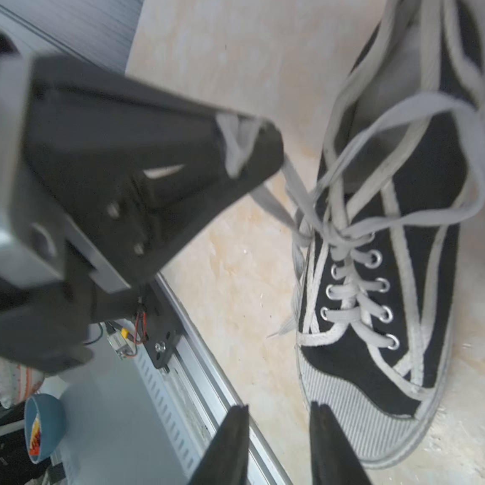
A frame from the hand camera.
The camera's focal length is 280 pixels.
Input: How far past the fingertips, in the pointing direction, is the shoe at (402, 181)? I need it in inches. Digits only.
Output: 2.3
Input: In which direction and by how much should the end effector translate sideways to align with the shoe at (402, 181)? I need it in inches. Digits only. Positive means right.
Output: 2.0
Input: Say whether I should move up or down, in my camera's view, to point at the shoe at (402, 181).
Output: up
